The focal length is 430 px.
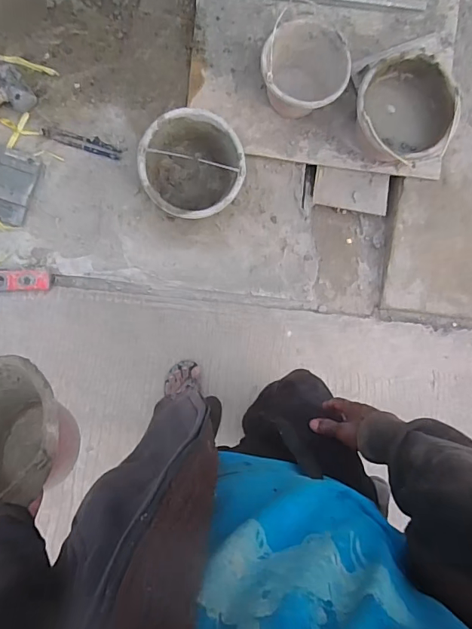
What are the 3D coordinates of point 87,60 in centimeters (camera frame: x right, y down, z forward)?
(-43.4, -74.3, 126.4)

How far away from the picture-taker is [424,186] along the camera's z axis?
1354 mm

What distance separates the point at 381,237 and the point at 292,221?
0.297m

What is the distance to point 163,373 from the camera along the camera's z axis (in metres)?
1.257

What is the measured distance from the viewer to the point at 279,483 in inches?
16.92

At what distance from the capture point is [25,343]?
3.908ft

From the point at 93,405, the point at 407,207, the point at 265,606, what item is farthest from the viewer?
the point at 407,207

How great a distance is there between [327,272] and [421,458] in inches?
37.72

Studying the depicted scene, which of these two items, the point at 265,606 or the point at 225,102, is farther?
the point at 225,102

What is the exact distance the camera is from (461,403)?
1.400m

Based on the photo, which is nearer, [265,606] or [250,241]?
[265,606]

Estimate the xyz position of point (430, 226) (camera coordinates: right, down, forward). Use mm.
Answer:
(614, -278, 1366)

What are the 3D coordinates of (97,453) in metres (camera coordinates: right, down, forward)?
(-0.385, 0.387, 1.202)

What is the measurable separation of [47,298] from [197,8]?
0.965 metres

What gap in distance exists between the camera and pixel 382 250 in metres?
1.377

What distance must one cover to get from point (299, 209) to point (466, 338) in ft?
2.272

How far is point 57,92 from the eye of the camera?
123.7 cm

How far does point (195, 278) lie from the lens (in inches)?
50.46

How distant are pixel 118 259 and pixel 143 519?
107.8 centimetres

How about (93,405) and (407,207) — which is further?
(407,207)

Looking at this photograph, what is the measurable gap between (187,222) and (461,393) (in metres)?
1.030

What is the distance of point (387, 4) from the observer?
130.5 cm

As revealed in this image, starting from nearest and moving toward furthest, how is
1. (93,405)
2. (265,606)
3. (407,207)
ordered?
(265,606) < (93,405) < (407,207)
